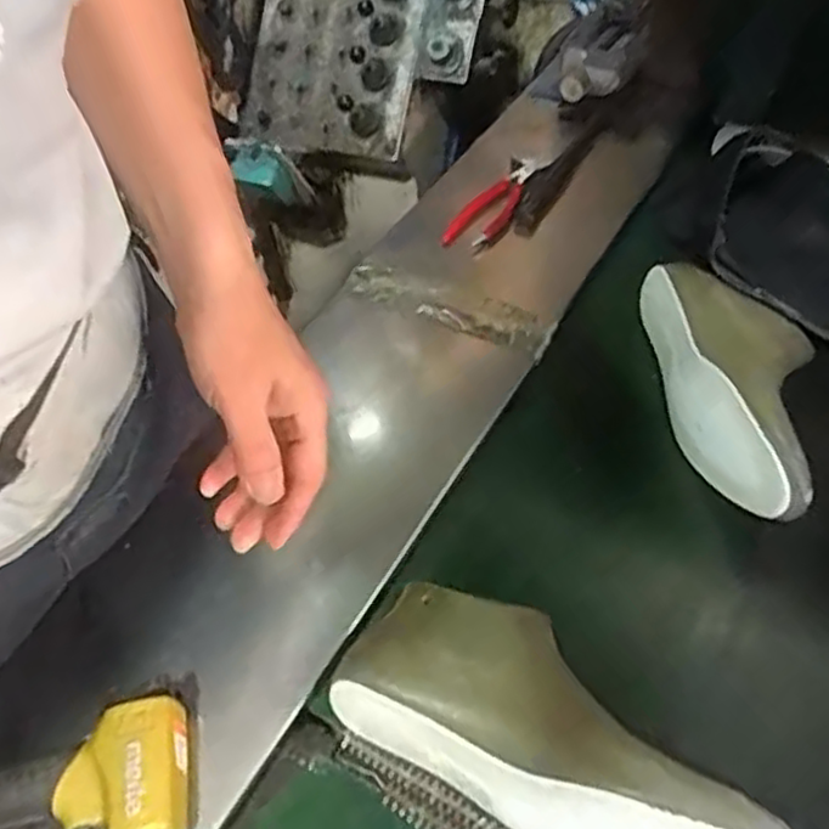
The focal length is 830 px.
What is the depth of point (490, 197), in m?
0.910
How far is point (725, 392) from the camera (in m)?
0.645
